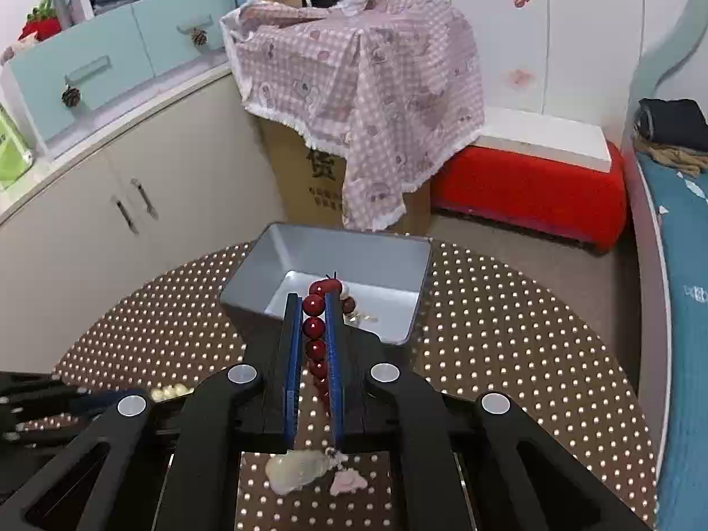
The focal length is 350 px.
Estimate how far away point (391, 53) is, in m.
0.788
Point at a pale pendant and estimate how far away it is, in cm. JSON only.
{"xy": [296, 469], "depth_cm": 19.2}
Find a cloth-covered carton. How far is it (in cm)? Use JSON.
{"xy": [363, 81], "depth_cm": 75.2}
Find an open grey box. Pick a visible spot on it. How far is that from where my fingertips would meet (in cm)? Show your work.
Where the fingertips would meet: at (313, 319), depth ≈ 12.9 cm
Open grey box: at (283, 257), depth ≈ 33.2 cm
Forward = object depth − fingertip depth = 33.2 − 12.9 = 20.3 cm
Right of the fingertips ≈ -2.7 cm
Down from the fingertips ≈ -0.3 cm
Distance = √(forward² + right² + down²) = √(20.3² + (-2.7)² + (-0.3)²) = 20.5 cm
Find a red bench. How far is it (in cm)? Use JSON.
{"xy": [528, 183], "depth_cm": 106.0}
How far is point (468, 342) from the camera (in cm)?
24.9
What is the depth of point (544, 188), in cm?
102.9
